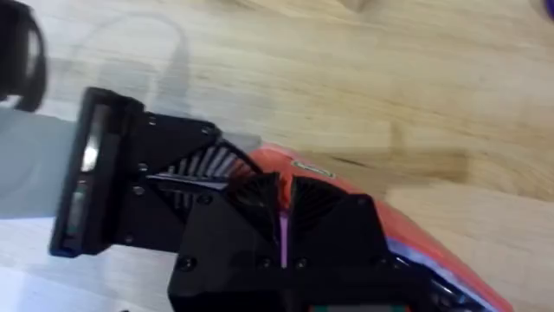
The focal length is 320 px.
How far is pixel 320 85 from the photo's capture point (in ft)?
1.04

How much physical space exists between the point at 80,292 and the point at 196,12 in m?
0.31

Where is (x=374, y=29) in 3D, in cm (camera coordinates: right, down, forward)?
(9.5, -12.4, 32.0)

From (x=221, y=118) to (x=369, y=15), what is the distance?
184 mm

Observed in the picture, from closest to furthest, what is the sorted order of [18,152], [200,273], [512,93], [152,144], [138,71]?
[200,273], [18,152], [152,144], [512,93], [138,71]

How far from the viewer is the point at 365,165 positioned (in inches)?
11.95

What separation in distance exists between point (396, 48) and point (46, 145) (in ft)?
0.98

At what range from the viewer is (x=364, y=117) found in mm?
309

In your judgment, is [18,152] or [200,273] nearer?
[200,273]

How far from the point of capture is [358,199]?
0.16 meters

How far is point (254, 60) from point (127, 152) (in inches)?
7.07

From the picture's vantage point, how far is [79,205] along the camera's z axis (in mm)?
179

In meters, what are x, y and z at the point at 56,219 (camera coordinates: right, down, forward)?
(-0.126, 0.038, 0.178)

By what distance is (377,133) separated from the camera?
0.31 m

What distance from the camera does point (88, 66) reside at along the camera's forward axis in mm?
348

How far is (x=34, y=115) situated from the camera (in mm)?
166

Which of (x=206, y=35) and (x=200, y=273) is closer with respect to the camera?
(x=200, y=273)

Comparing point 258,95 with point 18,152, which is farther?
point 258,95

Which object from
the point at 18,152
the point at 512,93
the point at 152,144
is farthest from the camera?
the point at 512,93

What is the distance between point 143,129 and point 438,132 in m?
0.26

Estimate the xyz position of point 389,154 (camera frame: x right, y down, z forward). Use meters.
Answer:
(0.104, 0.003, 0.302)

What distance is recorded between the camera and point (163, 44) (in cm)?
34.2

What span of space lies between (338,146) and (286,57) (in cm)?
10.6
